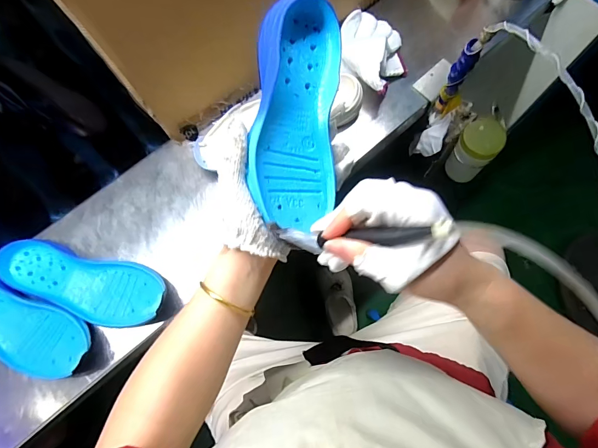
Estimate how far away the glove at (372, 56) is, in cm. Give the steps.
Endpoints: (372, 15), (373, 90)
Real size ≈ 13.2 cm
Size in pixels = √((373 - 372)² + (90 - 15)²) = 75 px
Focal length ≈ 350 px
Distance from the camera = focal length · real size / size in pixels = 350 · 13.2 / 75 = 61.6 cm
